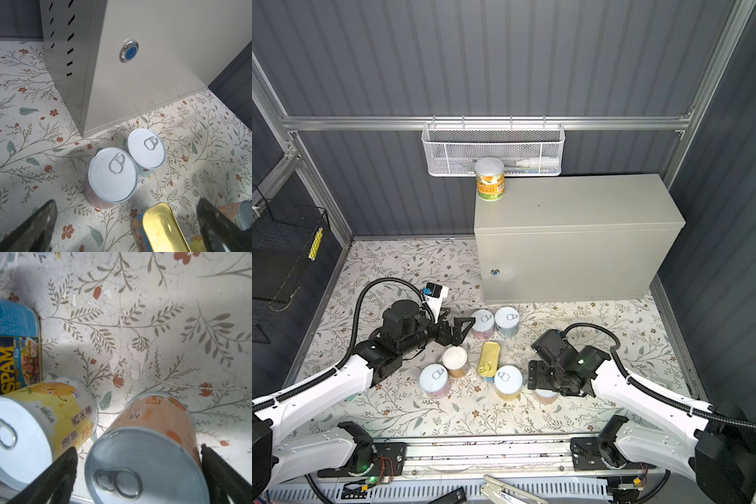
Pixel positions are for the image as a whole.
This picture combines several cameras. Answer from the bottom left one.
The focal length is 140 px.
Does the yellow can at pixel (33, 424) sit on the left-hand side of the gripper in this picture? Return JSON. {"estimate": true}
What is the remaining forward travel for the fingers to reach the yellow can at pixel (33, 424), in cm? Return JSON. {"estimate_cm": 1.2}
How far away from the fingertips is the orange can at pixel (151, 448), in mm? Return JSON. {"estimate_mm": 24}
